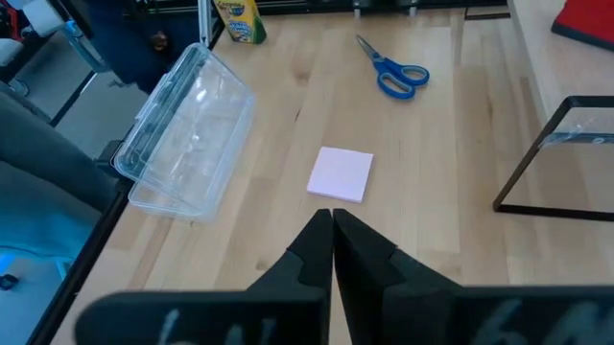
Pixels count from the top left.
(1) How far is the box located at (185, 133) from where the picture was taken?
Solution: Roughly 411 millimeters.
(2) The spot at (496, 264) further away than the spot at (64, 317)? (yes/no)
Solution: No.
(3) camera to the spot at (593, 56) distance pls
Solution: Roughly 291 millimeters.
